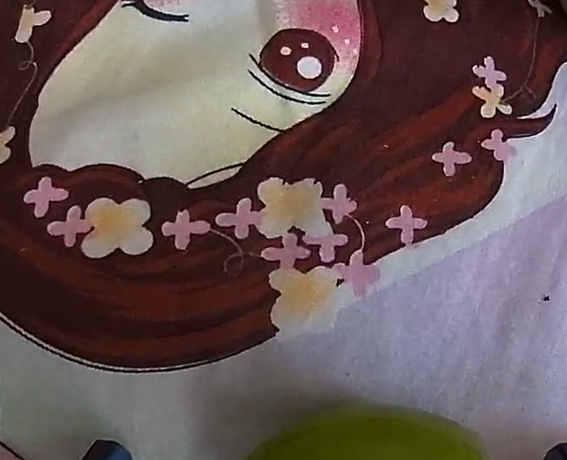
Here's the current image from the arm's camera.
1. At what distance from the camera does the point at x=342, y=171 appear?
13.4 centimeters
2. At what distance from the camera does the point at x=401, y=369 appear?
12.6 centimeters
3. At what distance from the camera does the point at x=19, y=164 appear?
12.2 centimeters
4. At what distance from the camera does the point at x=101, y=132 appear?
12.7 centimeters
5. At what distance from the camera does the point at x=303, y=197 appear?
13.1 centimeters
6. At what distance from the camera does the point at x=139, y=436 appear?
11.3 centimeters
